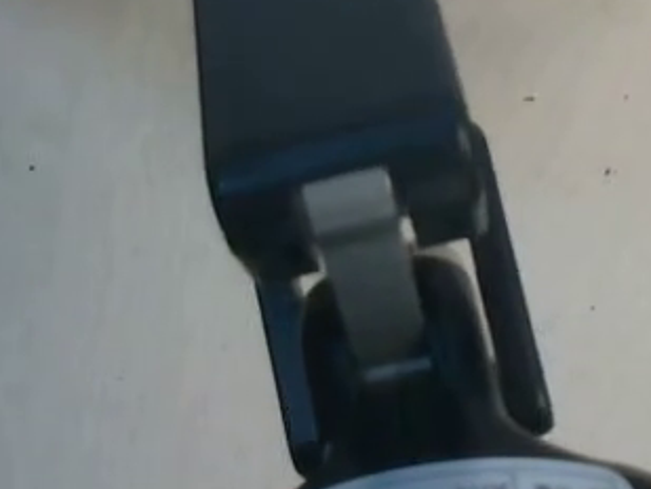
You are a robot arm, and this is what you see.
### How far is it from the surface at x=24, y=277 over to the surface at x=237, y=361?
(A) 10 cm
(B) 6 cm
(A)

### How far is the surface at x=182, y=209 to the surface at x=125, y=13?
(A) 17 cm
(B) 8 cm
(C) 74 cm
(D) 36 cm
(B)

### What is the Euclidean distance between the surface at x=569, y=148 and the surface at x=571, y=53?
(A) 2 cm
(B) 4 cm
(B)

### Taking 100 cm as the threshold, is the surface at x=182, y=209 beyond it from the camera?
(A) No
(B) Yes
(A)

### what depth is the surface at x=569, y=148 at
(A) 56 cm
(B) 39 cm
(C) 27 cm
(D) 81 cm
(A)

